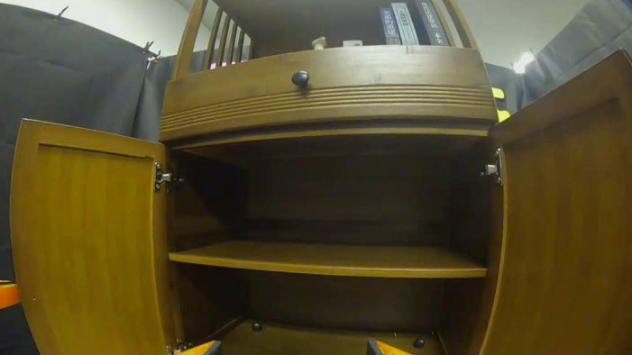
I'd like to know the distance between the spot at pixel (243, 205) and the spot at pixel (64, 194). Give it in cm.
53.3cm

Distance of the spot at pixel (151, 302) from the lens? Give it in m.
0.420m

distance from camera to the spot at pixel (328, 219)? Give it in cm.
76.8cm

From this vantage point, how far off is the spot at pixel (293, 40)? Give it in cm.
87.9cm

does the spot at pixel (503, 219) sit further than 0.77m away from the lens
no

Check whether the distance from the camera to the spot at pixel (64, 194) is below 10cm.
no

